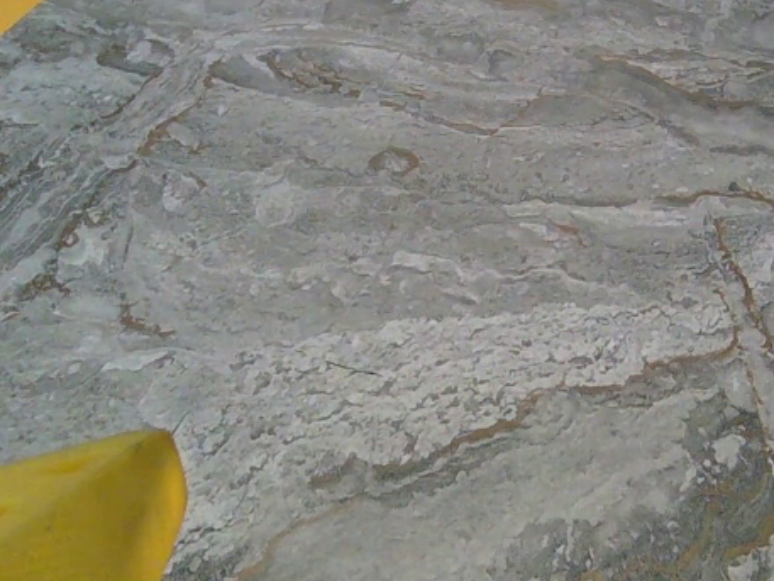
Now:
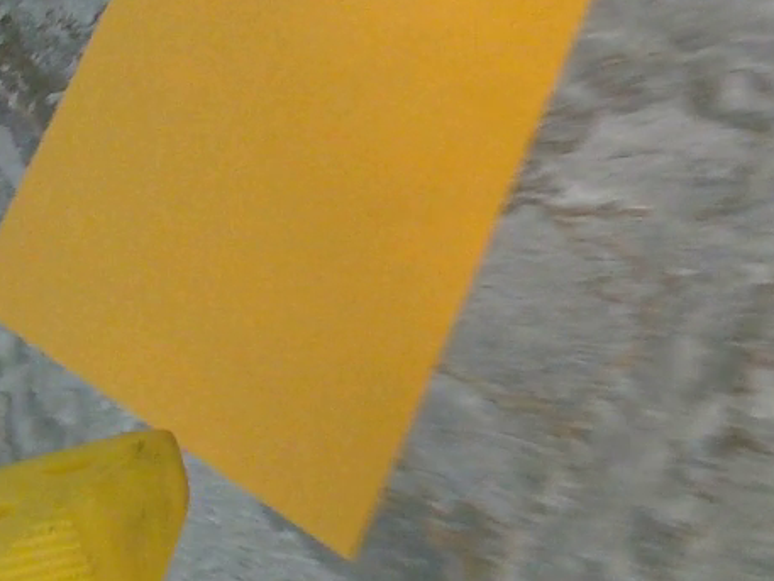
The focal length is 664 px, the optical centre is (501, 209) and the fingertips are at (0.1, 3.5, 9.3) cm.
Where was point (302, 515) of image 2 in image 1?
out of view
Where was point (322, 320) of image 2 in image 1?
out of view
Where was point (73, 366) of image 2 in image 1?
out of view
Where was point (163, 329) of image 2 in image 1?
out of view
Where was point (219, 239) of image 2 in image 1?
out of view
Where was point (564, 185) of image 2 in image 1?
out of view
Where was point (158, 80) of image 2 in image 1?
out of view
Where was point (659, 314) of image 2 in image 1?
[10, 194]
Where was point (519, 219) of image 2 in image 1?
out of view
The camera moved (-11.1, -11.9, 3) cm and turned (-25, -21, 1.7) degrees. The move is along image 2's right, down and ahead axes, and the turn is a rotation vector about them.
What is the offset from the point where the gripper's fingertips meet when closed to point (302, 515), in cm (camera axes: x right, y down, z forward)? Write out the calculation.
In image 1: out of view, so can't triangulate
Depth: about 19.8 cm
Right of the camera = (x - centre x) * depth / focal length = (302 - 501) * 19.8 / 664 = -5.9 cm
Down from the camera = (y - centre y) * depth / focal length = (515 - 209) * 19.8 / 664 = 9.1 cm
Offset = (right, down, depth) - fingertips = (-5.9, 9.1, 19.8) - (0.1, 3.5, 9.3) = (-6.0, 5.6, 10.5) cm
Between the fingers? no
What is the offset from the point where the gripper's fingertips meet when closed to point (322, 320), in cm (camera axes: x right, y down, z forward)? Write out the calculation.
In image 1: out of view, so can't triangulate
Depth: about 20.9 cm
Right of the camera = (x - centre x) * depth / focal length = (322 - 501) * 20.9 / 664 = -5.6 cm
Down from the camera = (y - centre y) * depth / focal length = (320 - 209) * 20.9 / 664 = 3.5 cm
Offset = (right, down, depth) - fingertips = (-5.6, 3.5, 20.9) - (0.1, 3.5, 9.3) = (-5.7, 0.0, 11.6) cm
Between the fingers? no
